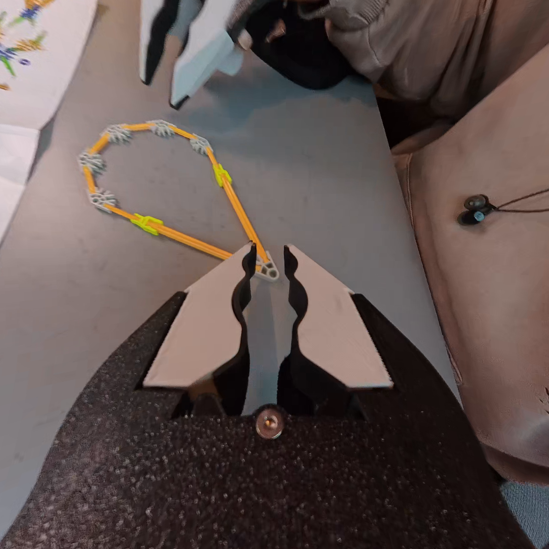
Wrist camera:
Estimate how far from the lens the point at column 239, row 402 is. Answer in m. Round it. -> 0.15
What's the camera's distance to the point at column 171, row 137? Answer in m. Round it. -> 0.21
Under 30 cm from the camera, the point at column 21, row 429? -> yes
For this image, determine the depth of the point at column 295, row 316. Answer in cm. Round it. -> 18
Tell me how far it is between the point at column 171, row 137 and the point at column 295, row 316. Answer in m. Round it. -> 0.19
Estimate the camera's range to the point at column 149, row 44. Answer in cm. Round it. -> 18
